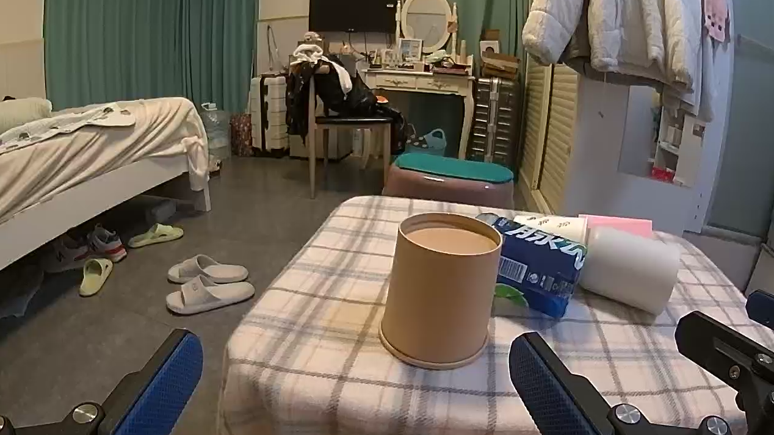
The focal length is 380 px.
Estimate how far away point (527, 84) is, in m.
2.294
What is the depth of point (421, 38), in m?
2.513
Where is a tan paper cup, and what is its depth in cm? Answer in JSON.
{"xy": [439, 292], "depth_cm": 23.2}
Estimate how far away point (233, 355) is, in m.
0.258
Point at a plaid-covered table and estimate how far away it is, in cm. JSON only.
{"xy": [369, 396], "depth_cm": 22.6}
